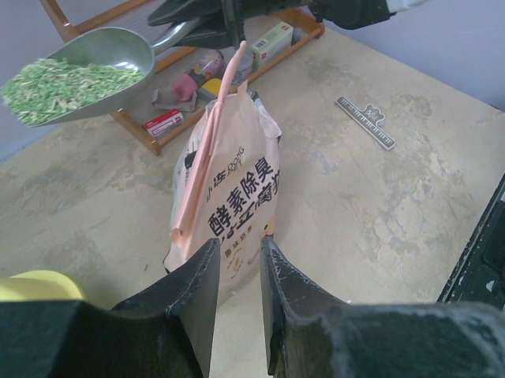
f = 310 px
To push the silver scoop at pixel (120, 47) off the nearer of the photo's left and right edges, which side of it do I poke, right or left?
right
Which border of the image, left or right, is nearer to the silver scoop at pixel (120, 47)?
left
